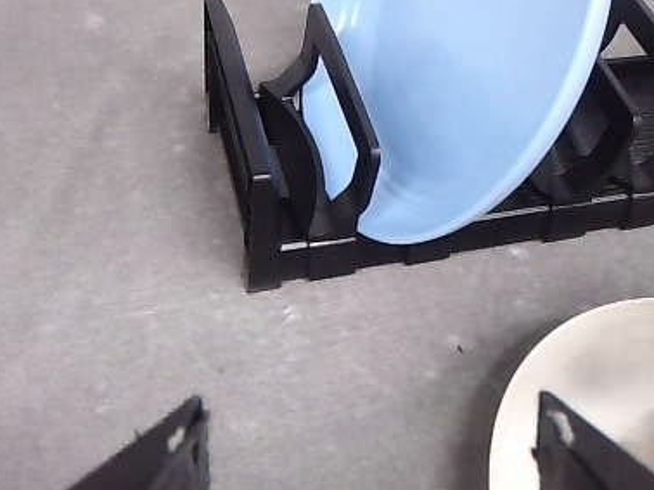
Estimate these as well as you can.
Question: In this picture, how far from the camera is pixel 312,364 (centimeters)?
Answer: roughly 35.3 centimeters

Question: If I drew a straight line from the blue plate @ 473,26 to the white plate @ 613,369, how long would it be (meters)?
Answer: roughly 0.168 meters

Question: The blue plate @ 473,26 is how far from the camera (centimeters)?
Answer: roughly 35.6 centimeters

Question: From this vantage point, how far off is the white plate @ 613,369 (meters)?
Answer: roughly 0.348 meters

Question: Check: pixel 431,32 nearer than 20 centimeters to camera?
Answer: no

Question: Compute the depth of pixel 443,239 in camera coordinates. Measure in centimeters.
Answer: roughly 38.5 centimeters

